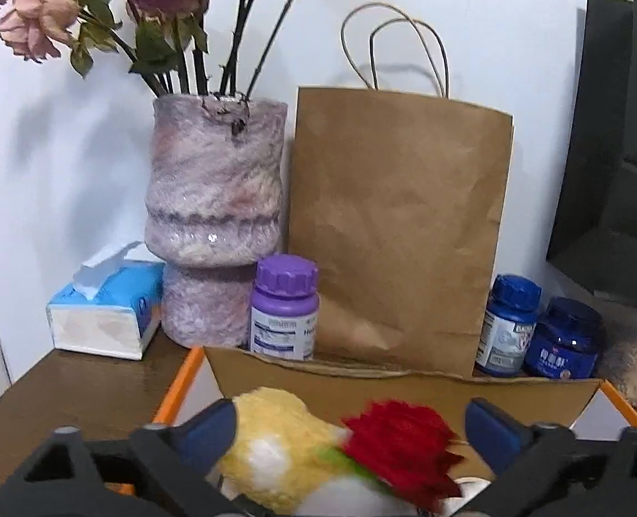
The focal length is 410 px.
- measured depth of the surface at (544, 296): 17.4 inches
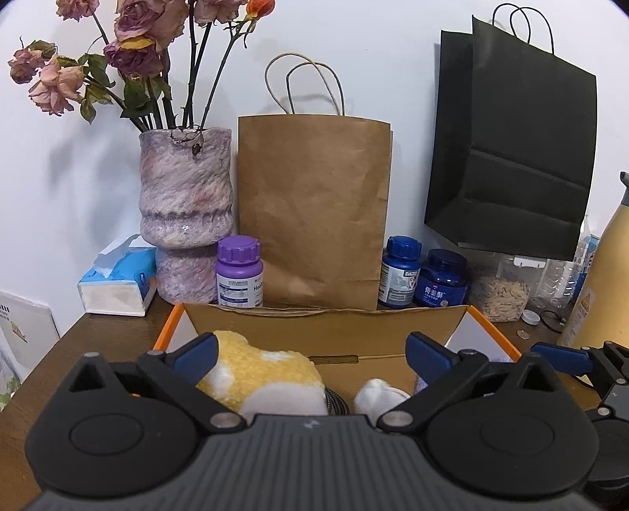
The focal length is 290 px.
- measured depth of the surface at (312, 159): 13.9 inches
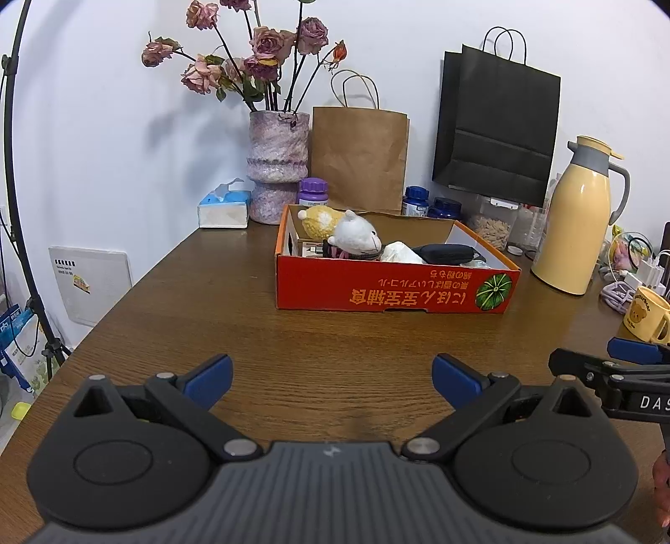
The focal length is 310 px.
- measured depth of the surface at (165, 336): 11.9 inches
